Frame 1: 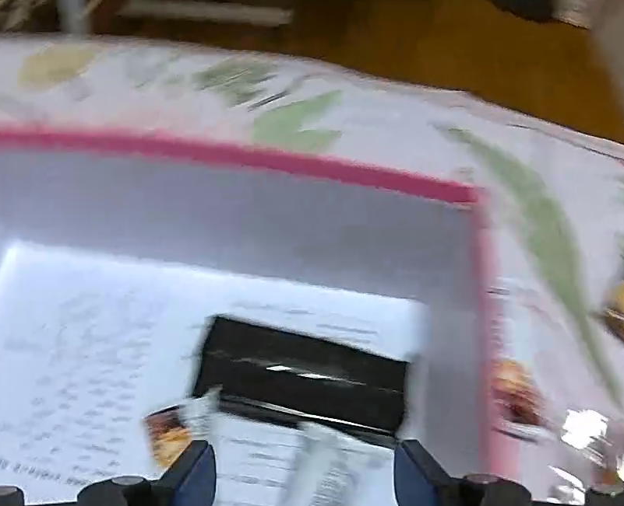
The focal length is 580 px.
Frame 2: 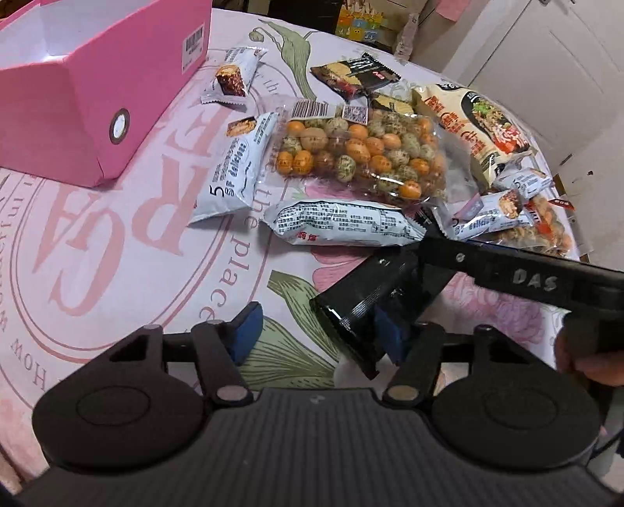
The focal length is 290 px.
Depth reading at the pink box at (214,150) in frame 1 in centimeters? 28.3cm.
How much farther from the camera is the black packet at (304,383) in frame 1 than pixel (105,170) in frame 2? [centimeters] 15.5cm.
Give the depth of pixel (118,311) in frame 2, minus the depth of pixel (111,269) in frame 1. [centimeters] -21.8cm.
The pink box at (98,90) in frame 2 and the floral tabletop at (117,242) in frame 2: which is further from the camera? The floral tabletop.
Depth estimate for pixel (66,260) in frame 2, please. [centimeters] 13.7cm.
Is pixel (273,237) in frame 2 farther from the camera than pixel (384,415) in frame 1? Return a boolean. False
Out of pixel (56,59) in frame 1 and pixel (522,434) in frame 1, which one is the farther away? Pixel (56,59) in frame 1.
